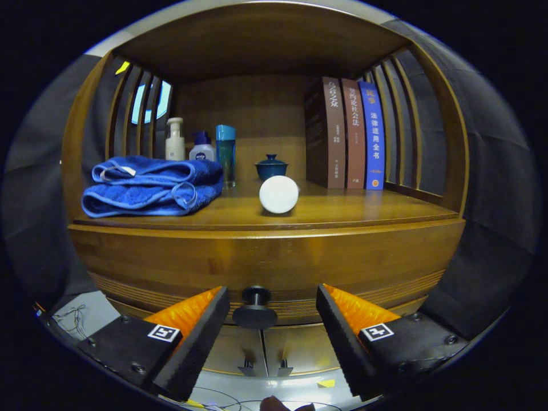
How far from the camera would you say the wooden cabinet at (269, 251) is?

Approx. 13.7 centimeters.

How far from the camera would you say the white ball at (278, 194) is?

Approx. 17.1 centimeters.

How far from the camera would you say pixel (125, 238) is?

Approx. 13.1 centimeters.

